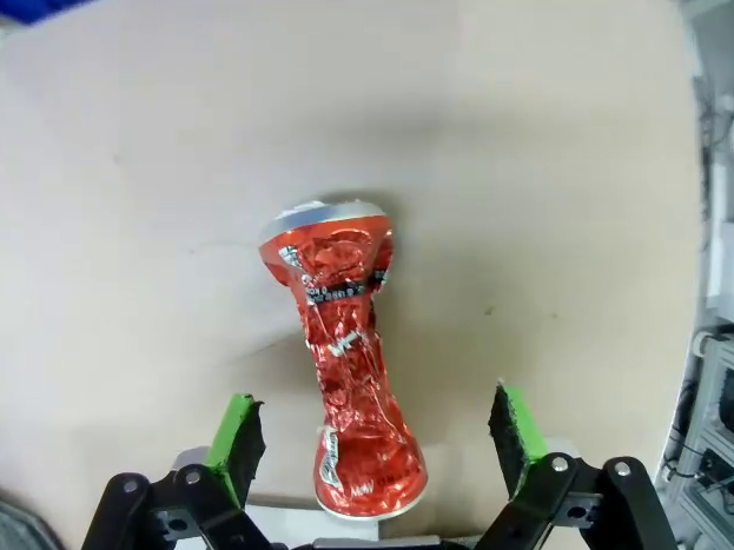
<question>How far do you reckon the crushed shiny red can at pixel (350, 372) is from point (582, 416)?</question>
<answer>142 millimeters</answer>
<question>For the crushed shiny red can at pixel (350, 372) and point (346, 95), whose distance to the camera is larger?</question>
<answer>point (346, 95)</answer>
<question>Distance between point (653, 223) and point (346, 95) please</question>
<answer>168 millimeters</answer>
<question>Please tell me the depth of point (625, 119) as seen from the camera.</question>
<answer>181 millimeters</answer>
